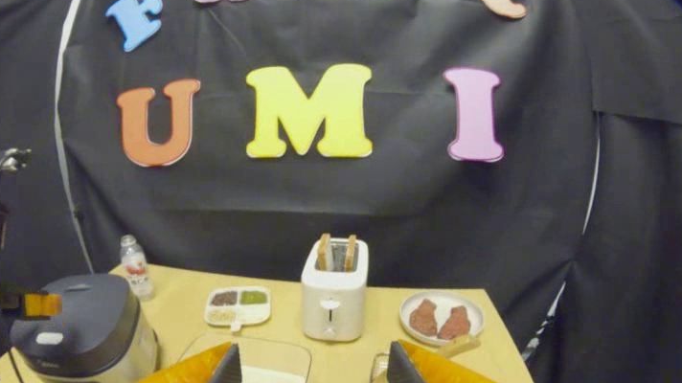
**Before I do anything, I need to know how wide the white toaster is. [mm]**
122

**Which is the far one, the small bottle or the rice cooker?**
small bottle

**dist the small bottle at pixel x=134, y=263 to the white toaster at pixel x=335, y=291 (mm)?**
513

